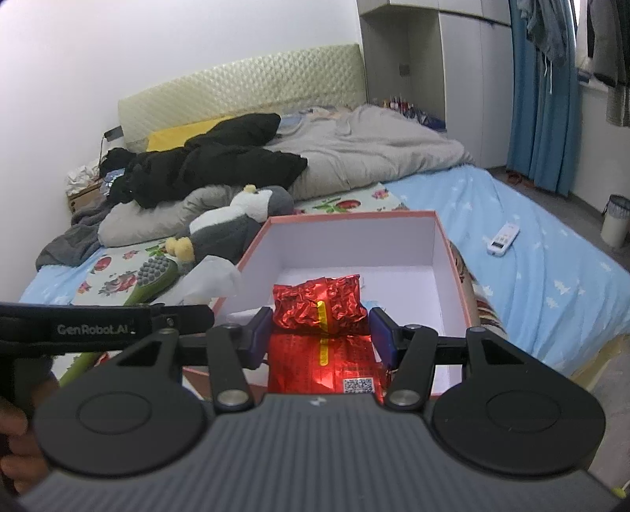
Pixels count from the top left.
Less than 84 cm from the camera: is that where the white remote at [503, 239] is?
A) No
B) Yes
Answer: B)
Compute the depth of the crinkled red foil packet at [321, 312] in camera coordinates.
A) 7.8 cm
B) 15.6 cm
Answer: B)
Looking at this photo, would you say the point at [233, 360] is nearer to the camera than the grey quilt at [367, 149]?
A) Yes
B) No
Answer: A)
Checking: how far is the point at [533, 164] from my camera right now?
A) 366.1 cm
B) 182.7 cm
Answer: B)
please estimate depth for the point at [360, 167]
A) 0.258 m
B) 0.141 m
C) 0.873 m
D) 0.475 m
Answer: C)
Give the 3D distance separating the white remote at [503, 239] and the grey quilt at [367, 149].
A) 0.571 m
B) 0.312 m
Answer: A)
